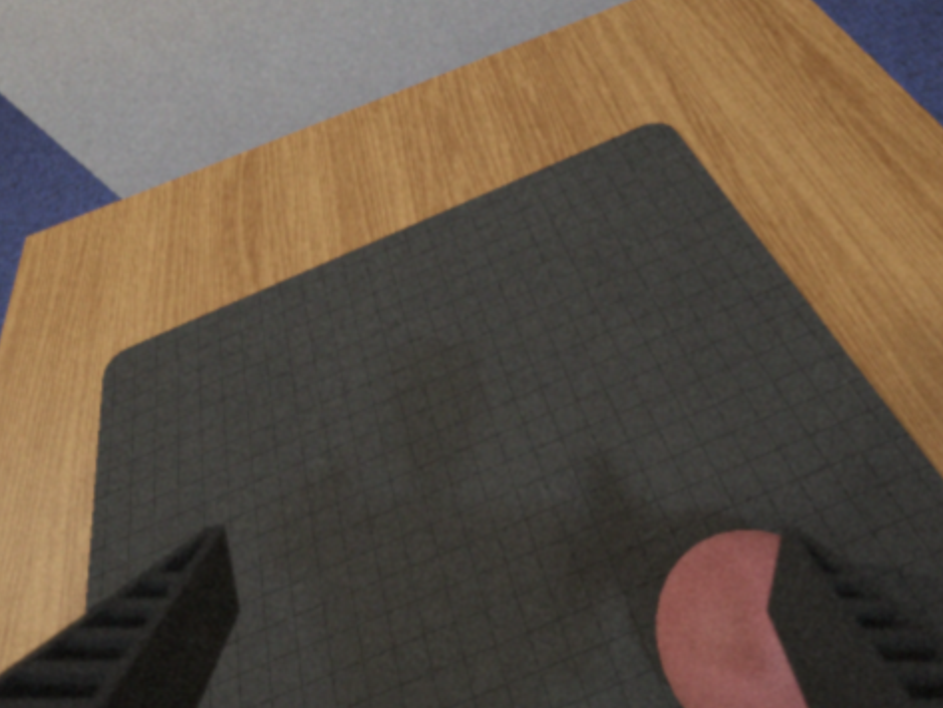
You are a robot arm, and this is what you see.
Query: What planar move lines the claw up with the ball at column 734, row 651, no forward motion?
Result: right: 5.6 cm, down: 5.7 cm
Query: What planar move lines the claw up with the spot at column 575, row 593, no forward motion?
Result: right: 2.4 cm, down: 9.6 cm
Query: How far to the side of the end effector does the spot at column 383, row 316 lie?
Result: left: 5.9 cm
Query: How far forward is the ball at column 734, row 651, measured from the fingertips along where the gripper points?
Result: 3.3 cm
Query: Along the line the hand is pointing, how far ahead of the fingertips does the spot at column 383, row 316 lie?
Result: 20.0 cm
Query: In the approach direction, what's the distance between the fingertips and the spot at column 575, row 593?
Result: 8.8 cm
